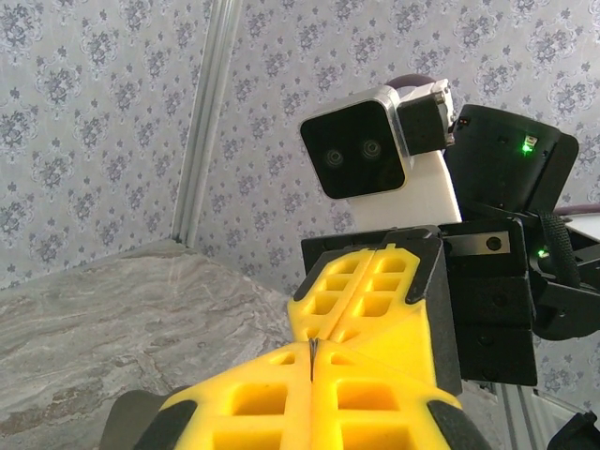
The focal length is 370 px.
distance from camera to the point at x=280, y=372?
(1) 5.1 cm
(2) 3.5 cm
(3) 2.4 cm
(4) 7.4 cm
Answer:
(4) 7.4 cm
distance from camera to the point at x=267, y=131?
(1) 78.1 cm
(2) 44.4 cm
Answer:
(1) 78.1 cm
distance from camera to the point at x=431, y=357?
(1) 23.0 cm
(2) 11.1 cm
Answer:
(2) 11.1 cm
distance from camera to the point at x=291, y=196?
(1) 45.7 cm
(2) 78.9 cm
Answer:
(2) 78.9 cm
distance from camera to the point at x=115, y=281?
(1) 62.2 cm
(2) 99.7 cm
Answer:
(1) 62.2 cm
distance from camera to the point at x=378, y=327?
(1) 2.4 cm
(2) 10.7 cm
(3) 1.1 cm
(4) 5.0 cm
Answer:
(2) 10.7 cm
